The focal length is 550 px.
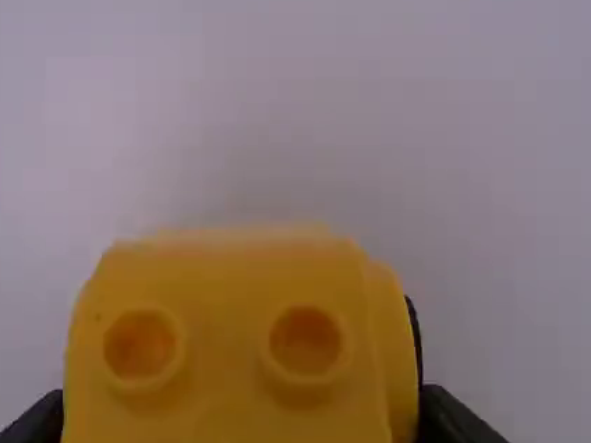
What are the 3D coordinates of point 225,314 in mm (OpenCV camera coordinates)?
(-9, 12, 70)

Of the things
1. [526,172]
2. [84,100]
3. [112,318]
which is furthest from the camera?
[526,172]

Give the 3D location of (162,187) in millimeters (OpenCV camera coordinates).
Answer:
(-39, -10, 159)

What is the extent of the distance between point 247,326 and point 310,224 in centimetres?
9.8

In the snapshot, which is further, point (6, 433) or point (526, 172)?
point (526, 172)

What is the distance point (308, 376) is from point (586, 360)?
15.2cm

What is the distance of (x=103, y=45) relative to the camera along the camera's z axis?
15.3cm

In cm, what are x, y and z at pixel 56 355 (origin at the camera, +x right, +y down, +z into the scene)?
(-7.2, 4.0, 15.8)

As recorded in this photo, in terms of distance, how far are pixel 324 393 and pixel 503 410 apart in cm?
13.7

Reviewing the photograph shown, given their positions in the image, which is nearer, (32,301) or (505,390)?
(32,301)

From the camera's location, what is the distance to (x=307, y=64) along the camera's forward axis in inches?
6.39

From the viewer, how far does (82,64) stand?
0.152 meters

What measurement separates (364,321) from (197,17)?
0.384 feet

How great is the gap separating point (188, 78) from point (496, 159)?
97 mm

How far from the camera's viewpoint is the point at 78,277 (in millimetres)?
158

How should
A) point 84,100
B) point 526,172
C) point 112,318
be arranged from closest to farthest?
1. point 112,318
2. point 84,100
3. point 526,172

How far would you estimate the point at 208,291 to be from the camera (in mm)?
71

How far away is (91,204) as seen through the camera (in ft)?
0.512

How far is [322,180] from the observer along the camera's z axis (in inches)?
6.54

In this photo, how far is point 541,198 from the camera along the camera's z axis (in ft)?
0.581

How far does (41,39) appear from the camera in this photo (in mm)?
150

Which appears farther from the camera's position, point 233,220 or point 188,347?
point 233,220

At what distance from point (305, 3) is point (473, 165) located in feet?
0.231
